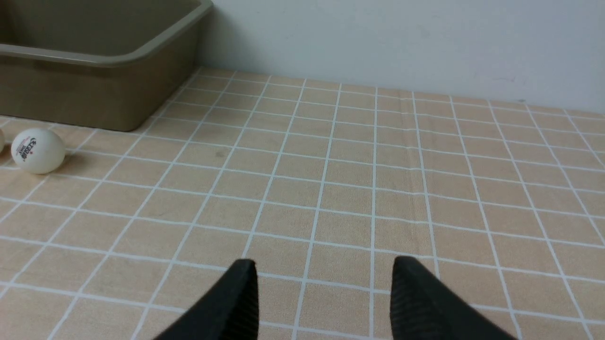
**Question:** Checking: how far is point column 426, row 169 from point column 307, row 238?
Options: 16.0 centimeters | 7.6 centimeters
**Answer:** 16.0 centimeters

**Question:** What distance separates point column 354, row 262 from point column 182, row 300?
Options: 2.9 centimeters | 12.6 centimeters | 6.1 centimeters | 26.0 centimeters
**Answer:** 12.6 centimeters

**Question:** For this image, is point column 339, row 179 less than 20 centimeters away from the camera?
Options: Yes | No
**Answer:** No

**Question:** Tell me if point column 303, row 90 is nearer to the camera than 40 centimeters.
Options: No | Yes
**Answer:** No

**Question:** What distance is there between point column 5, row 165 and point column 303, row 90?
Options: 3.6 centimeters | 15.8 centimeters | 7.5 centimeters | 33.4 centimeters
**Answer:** 33.4 centimeters

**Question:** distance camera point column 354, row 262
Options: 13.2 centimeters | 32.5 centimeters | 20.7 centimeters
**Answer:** 32.5 centimeters

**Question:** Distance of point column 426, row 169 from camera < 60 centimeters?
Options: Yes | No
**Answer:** Yes

